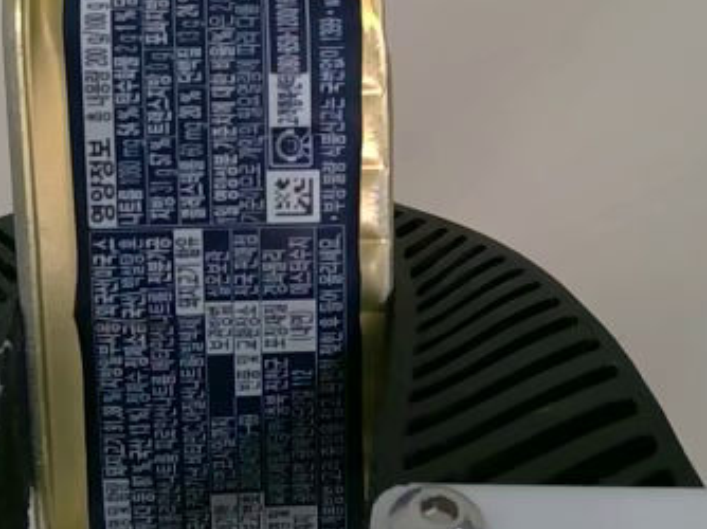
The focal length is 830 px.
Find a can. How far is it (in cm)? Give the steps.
Position in the image: (212, 254)
Edges: (20, 259), (392, 239)
Apparent size = √((392 − 20)² + (259 − 239)²) = 373 px
Physical size ≈ 4.7 cm
Depth = focal length × physical size / apparent size = 830 × 4.7 / 373 = 10.5 cm
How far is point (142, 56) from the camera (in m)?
0.10
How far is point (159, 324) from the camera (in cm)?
10.5
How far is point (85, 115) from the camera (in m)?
0.10
